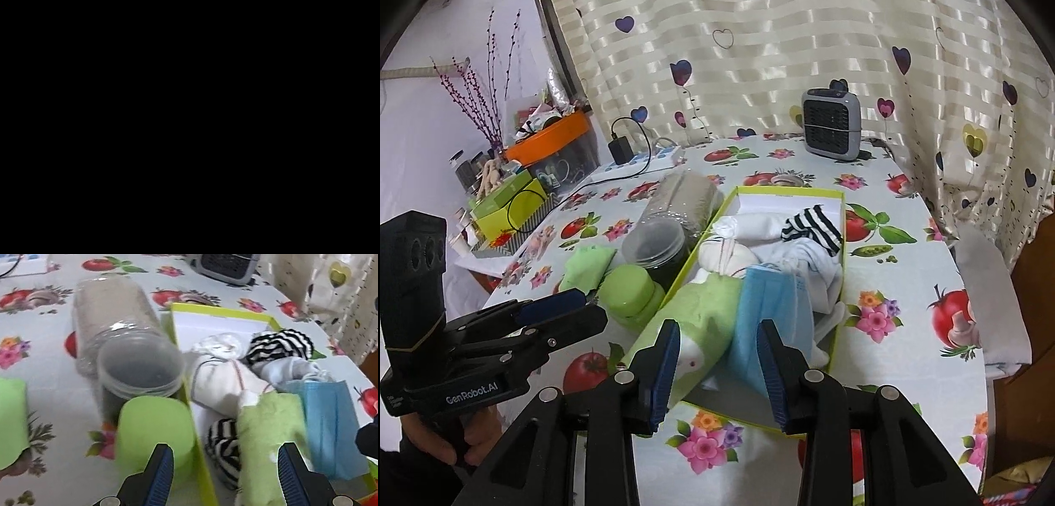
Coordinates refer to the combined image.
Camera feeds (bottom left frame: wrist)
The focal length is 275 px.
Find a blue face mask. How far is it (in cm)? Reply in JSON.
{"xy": [327, 425], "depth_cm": 20.2}
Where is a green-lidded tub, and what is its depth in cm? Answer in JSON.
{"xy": [154, 434], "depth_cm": 15.9}
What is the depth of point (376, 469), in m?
0.269
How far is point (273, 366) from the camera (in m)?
0.276
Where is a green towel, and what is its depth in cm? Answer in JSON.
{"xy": [269, 434], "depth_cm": 18.3}
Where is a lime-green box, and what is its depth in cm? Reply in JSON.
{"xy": [209, 491], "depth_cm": 17.3}
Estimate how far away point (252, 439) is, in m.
0.177
